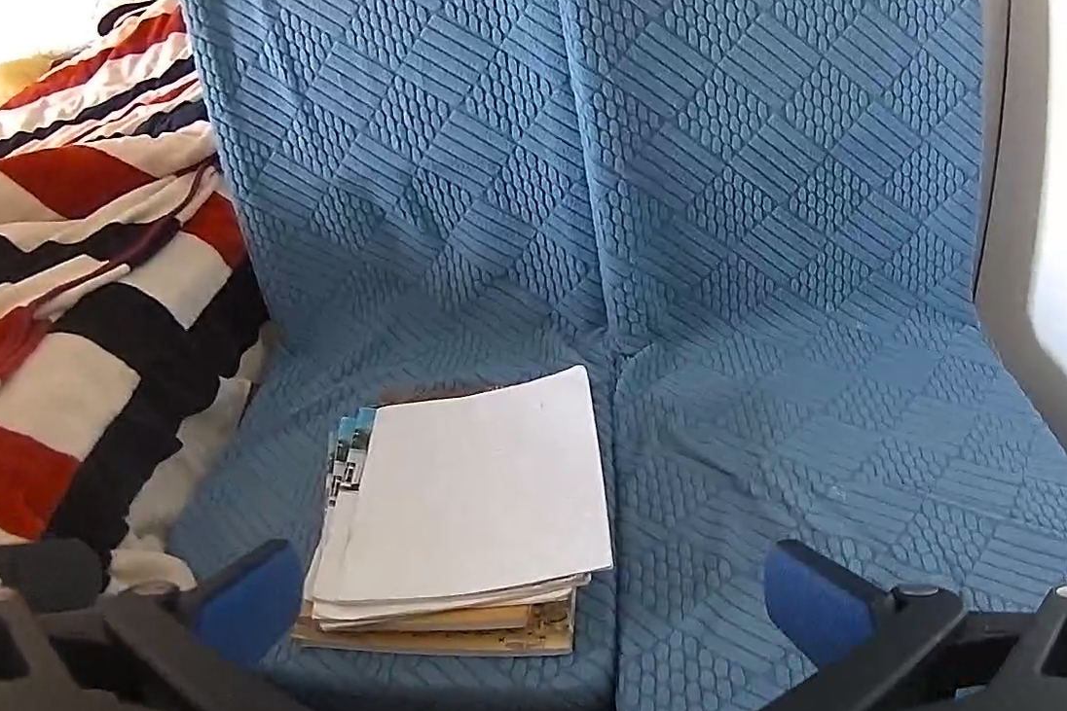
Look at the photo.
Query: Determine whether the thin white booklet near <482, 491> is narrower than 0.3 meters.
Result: Yes
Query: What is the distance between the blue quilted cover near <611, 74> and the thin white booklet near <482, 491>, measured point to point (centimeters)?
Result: ~32.3 centimeters
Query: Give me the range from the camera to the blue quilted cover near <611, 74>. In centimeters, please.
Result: ~51.2 centimeters
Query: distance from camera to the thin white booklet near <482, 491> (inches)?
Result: ~18.9 inches
